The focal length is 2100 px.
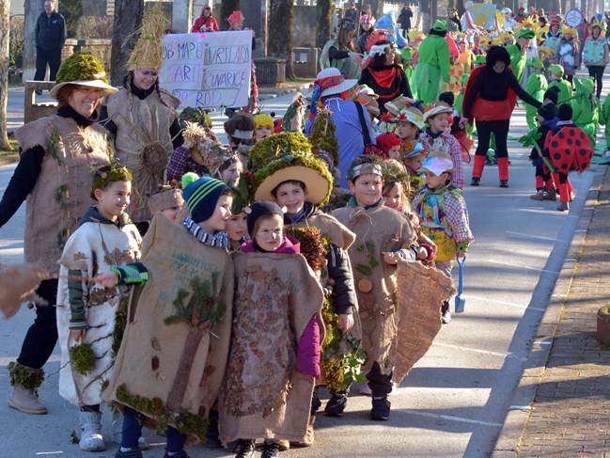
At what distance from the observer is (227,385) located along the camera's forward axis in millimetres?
10560

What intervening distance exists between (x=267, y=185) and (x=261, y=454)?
1420mm

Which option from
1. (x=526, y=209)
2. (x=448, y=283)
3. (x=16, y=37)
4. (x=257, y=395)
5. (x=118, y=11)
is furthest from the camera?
(x=16, y=37)

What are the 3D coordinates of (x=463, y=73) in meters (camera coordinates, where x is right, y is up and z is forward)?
(3.00, 2.93, 39.62)

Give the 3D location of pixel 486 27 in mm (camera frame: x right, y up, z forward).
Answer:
(5051, 5601, 58424)

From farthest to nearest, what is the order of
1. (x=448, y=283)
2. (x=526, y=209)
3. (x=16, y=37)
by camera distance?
(x=16, y=37) > (x=526, y=209) > (x=448, y=283)

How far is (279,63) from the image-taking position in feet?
190

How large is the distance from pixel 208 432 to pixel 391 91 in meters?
12.3

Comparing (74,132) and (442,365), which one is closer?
(74,132)

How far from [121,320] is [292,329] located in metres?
1.07

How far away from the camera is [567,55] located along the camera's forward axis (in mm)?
59932

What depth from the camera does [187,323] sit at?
10.3m

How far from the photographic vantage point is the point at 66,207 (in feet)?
39.7

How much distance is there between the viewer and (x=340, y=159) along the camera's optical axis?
16.8 meters

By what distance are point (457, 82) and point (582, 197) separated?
10068mm

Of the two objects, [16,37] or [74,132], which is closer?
[74,132]

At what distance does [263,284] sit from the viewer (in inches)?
414

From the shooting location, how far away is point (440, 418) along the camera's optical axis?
498 inches

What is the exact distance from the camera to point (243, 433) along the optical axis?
10424 mm

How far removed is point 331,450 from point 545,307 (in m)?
6.53

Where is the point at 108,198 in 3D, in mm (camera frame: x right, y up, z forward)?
(-1047, 160, 11186)

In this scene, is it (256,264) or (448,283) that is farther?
(448,283)

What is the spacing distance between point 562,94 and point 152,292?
23672 mm
